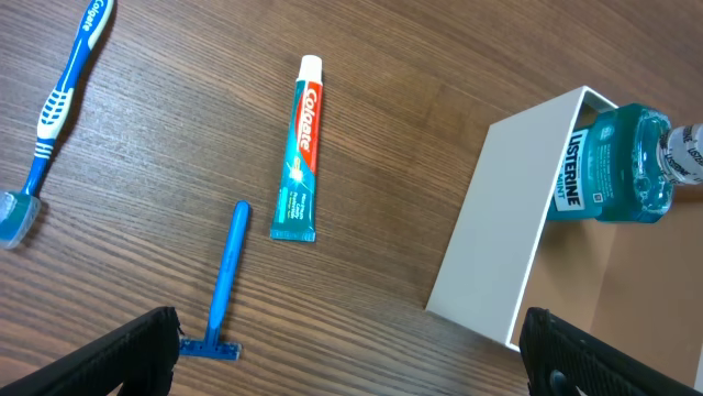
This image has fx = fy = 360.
Is pixel x=105, y=220 more distant from the camera than 0.3 meters? Return a boolean.
False
How far is pixel x=212, y=150 from pixel x=620, y=264?
Approximately 0.397 meters
what depth is pixel x=212, y=150 at
Approximately 0.268 meters
the camera and pixel x=455, y=107 more than 0.8 meters apart? Return a boolean.
False
From this vantage point, how far off is pixel x=48, y=186?
Approximately 0.237 meters
